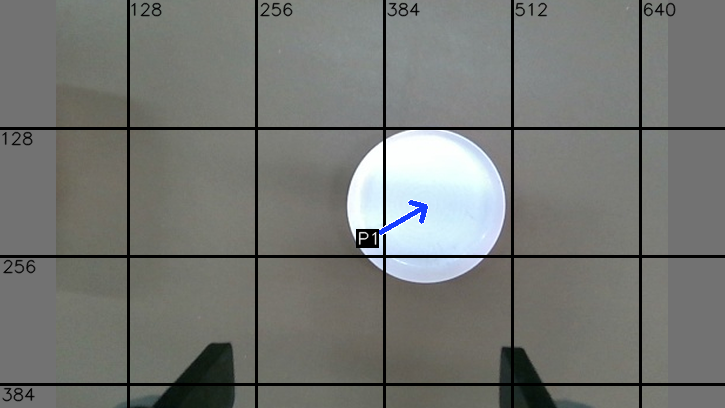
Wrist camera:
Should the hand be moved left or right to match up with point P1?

right

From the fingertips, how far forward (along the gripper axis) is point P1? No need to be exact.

39 cm

